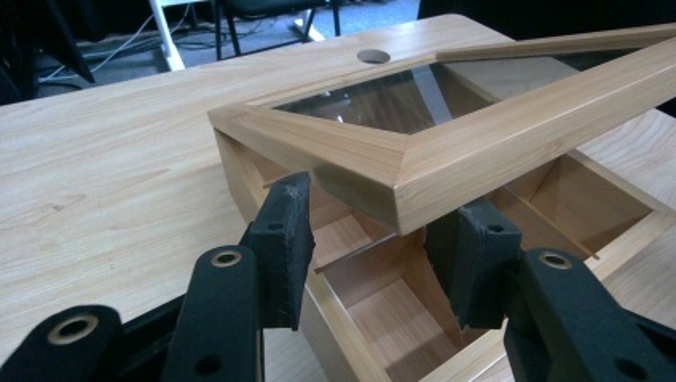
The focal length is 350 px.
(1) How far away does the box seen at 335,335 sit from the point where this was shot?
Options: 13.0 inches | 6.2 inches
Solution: 6.2 inches
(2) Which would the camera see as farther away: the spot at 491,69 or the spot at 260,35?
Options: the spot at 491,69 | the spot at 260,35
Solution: the spot at 260,35
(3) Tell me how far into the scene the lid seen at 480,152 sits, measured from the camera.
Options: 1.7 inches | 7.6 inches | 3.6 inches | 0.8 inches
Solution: 3.6 inches
